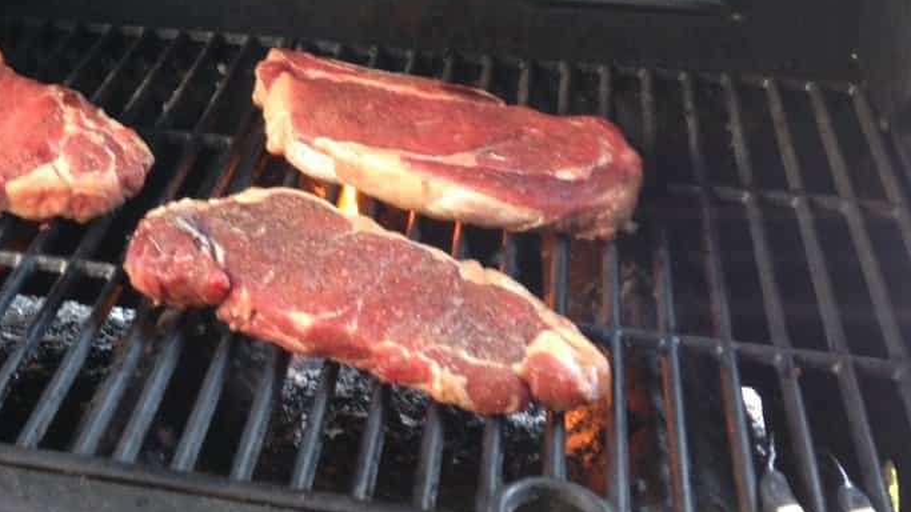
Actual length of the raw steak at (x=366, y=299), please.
22.0 cm
